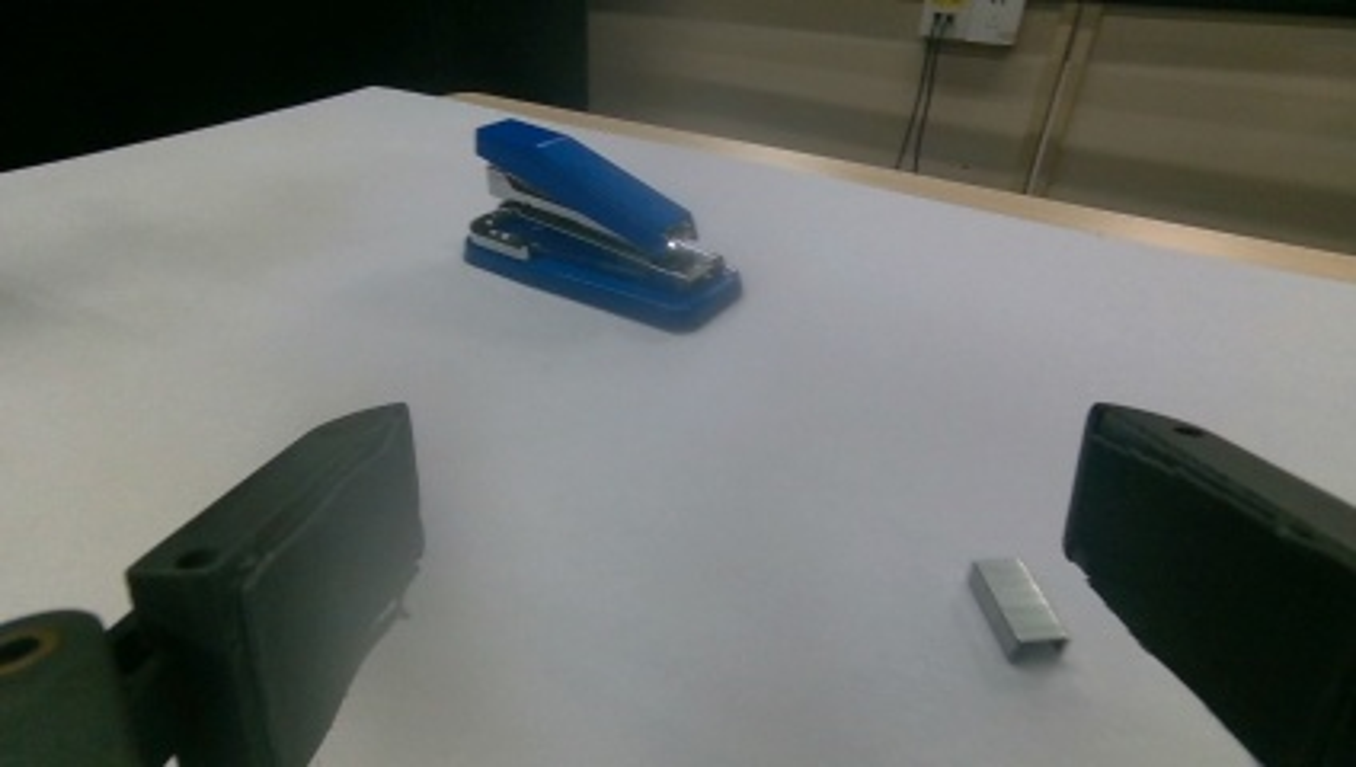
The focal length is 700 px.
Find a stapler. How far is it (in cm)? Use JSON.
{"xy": [586, 234], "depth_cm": 30.3}
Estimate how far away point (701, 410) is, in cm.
23.9
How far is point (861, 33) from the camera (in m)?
1.367
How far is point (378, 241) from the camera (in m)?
0.354
